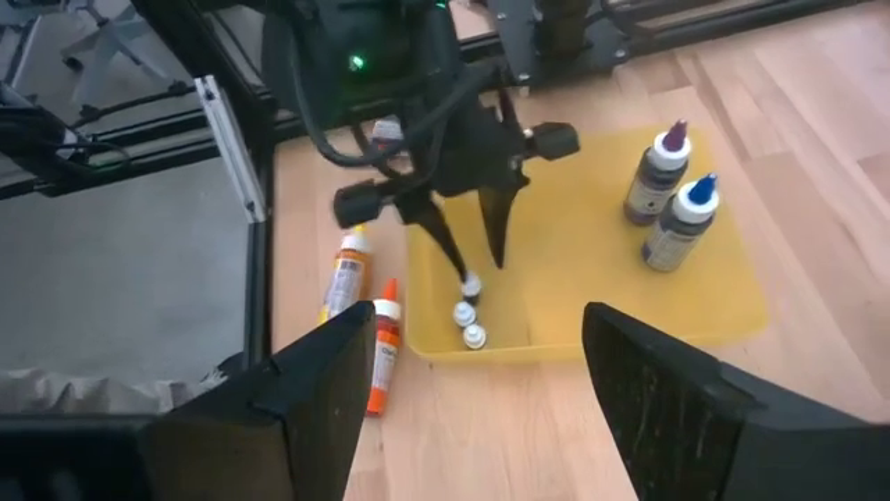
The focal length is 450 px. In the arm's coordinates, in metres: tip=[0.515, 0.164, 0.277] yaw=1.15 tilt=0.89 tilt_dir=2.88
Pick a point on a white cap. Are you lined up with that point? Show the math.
White cap: pixel (474, 333)
Going straight down, the gripper lands at: (525, 446)
Error right in the image ≈ -0.034 m
Error up in the image ≈ 0.089 m
Image right, in the arm's axes = (cos(yaw), sin(yaw)) = (cos(1.15), sin(1.15)) = (0.408, 0.913)
Image up, in the arm's axes = (-sin(yaw), cos(yaw)) = (-0.913, 0.408)
Move = error right × image right + error up × image up = -0.034 × (0.408, 0.913) + 0.089 × (-0.913, 0.408) = (-0.095, 0.005) m
Goal = tip + move = (0.515, 0.164) + (-0.095, 0.005) = (0.420, 0.169) m
Distance to move = √((-0.095)² + 0.005²) = 0.095 m
Lined up (within 0.02 m)? 0.095 ≥ 0.02, so no
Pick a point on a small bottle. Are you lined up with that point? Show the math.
Small bottle: pixel (687, 216)
Going straight down, the gripper lands at: (525, 446)
Error right in the image ≈ 0.131 m
Error up in the image ≈ 0.142 m
Image right, in the arm's axes = (cos(yaw), sin(yaw)) = (cos(1.15), sin(1.15)) = (0.408, 0.913)
Image up, in the arm's axes = (-sin(yaw), cos(yaw)) = (-0.913, 0.408)
Move = error right × image right + error up × image up = 0.131 × (0.408, 0.913) + 0.142 × (-0.913, 0.408) = (-0.076, 0.178) m
Goal = tip + move = (0.515, 0.164) + (-0.076, 0.178) = (0.439, 0.342) m
Distance to move = √((-0.076)² + 0.178²) = 0.194 m
Lined up (within 0.02 m)? 0.194 ≥ 0.02, so no
